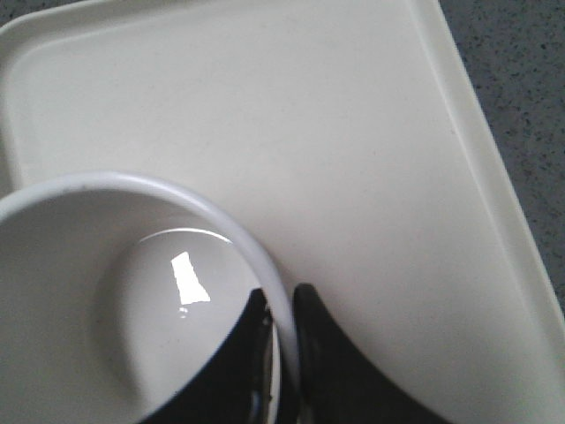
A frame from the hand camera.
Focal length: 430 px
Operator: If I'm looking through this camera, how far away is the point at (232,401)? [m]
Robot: 0.067
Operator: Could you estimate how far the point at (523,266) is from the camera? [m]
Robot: 0.199
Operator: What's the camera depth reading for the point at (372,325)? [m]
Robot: 0.195
